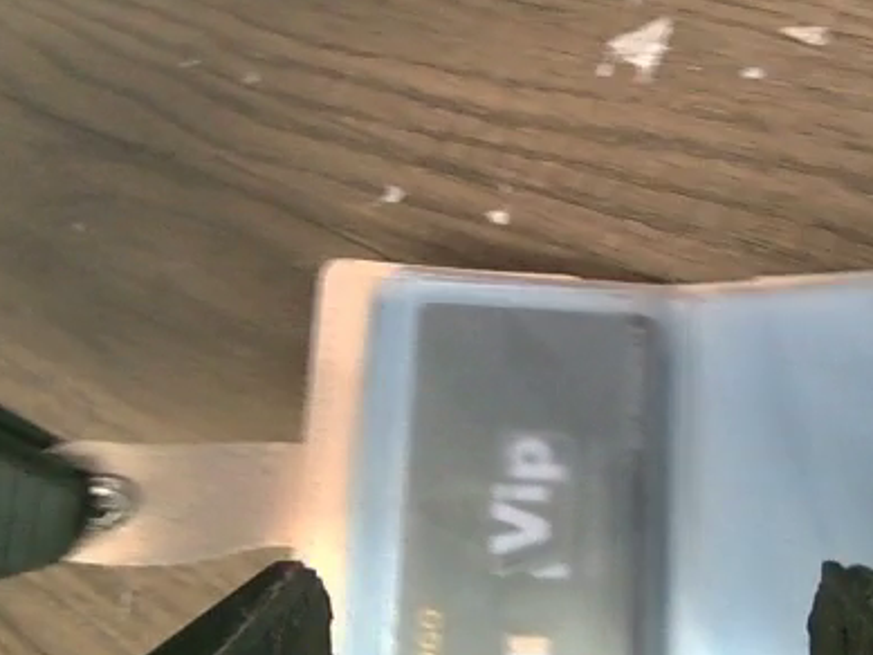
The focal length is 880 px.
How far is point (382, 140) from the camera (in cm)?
24.8
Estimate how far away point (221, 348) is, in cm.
24.6
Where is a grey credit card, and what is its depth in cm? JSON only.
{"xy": [528, 427], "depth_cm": 18.7}
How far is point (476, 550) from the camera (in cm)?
18.1
